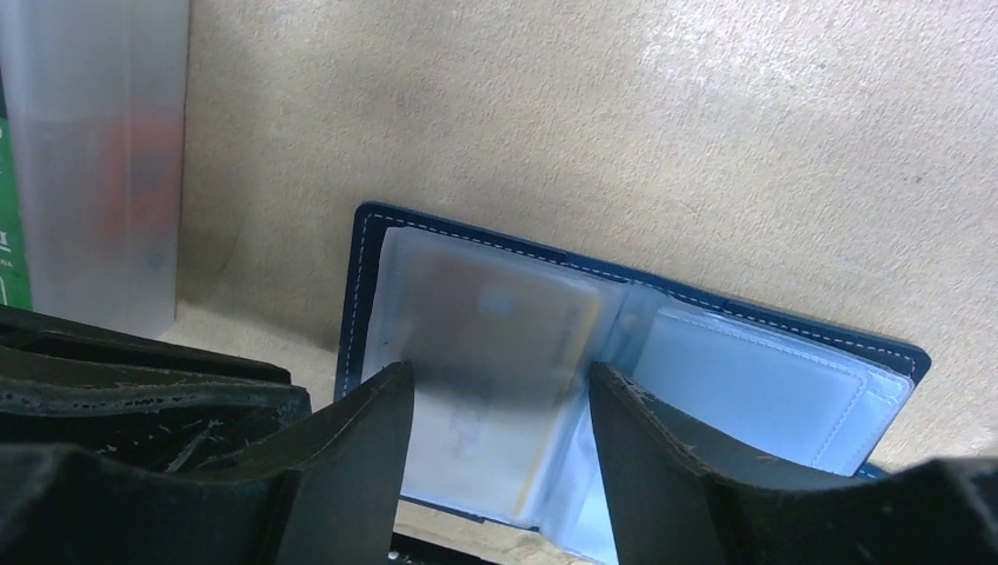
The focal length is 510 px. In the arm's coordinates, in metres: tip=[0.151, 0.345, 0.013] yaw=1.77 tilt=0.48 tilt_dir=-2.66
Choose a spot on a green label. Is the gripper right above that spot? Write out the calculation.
Green label: pixel (15, 288)
Spot straight below the gripper: (504, 370)
Offset right in the image ≈ -0.104 m
Offset up in the image ≈ 0.036 m
Image right, in the arm's axes = (cos(yaw), sin(yaw)) = (cos(1.77), sin(1.77)) = (-0.198, 0.980)
Image up, in the arm's axes = (-sin(yaw), cos(yaw)) = (-0.980, -0.198)
Move = offset right × image right + offset up × image up = -0.104 × (-0.198, 0.980) + 0.036 × (-0.980, -0.198) = (-0.015, -0.109) m
Goal = tip + move = (0.151, 0.345) + (-0.015, -0.109) = (0.136, 0.236) m
Distance to move = √((-0.015)² + (-0.109)²) = 0.110 m
Lined up (within 0.02 m)? 0.110 ≥ 0.02, so no
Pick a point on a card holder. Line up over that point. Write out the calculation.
Card holder: pixel (500, 311)
Spot straight below the gripper: (504, 370)
Offset right in the image ≈ -0.001 m
Offset up in the image ≈ 0.020 m
Image right, in the arm's axes = (cos(yaw), sin(yaw)) = (cos(1.77), sin(1.77)) = (-0.198, 0.980)
Image up, in the arm's axes = (-sin(yaw), cos(yaw)) = (-0.980, -0.198)
Move = offset right × image right + offset up × image up = -0.001 × (-0.198, 0.980) + 0.020 × (-0.980, -0.198) = (-0.019, -0.005) m
Goal = tip + move = (0.151, 0.345) + (-0.019, -0.005) = (0.132, 0.340) m
Distance to move = √((-0.019)² + (-0.005)²) = 0.01965 m
Already lined up (within 0.02 m)? 0.01965 < 0.02, so yes
